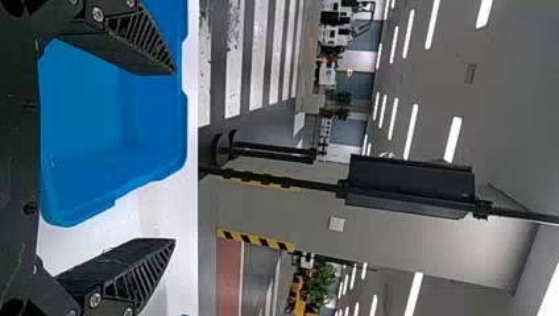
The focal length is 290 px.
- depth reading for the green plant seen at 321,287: 10.14 meters.
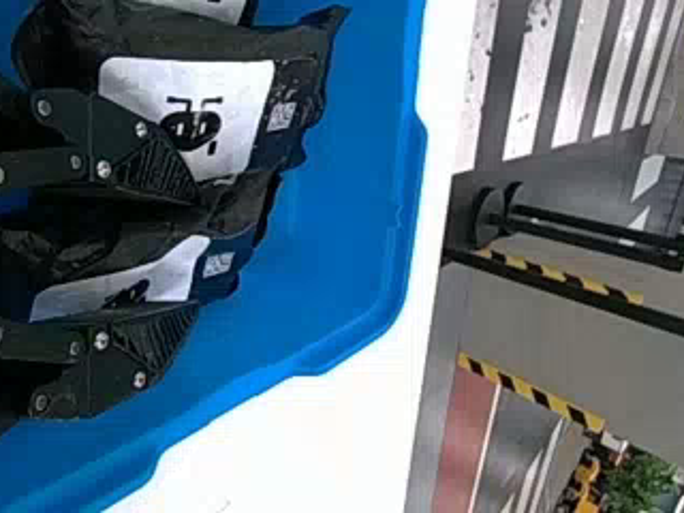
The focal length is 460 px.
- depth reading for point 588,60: 2.97 meters.
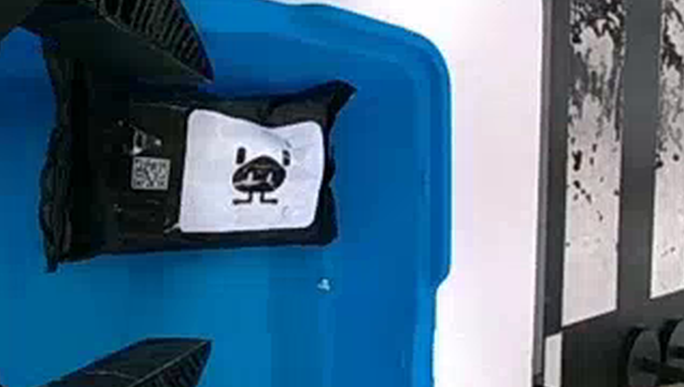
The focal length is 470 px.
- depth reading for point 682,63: 2.16 meters.
